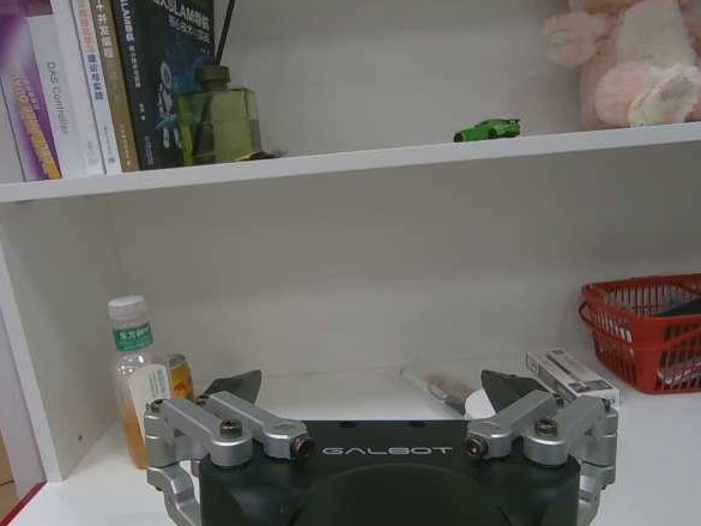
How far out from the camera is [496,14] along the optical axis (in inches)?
26.31

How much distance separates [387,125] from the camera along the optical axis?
27.50 inches

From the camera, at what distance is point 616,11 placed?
0.589m

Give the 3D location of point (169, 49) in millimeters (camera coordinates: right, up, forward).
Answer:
(-212, 250, 553)

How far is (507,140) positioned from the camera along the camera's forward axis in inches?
18.58

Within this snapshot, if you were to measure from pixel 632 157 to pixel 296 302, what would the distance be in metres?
0.559

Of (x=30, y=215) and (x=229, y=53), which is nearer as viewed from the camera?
(x=30, y=215)

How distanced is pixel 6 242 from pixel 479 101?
62.6 centimetres

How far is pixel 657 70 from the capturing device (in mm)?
499

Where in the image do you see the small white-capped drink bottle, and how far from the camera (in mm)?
(136,372), 533 mm

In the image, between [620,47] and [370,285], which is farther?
[370,285]

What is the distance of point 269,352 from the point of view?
77.0 cm

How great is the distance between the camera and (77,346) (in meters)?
0.599

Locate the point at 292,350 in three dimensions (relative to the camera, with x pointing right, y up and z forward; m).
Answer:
(-0.094, -0.143, 0.769)

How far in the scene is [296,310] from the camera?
2.479 ft

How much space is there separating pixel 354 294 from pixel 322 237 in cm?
10.3

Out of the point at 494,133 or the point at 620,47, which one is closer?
the point at 494,133

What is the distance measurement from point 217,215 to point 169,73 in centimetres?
22.5
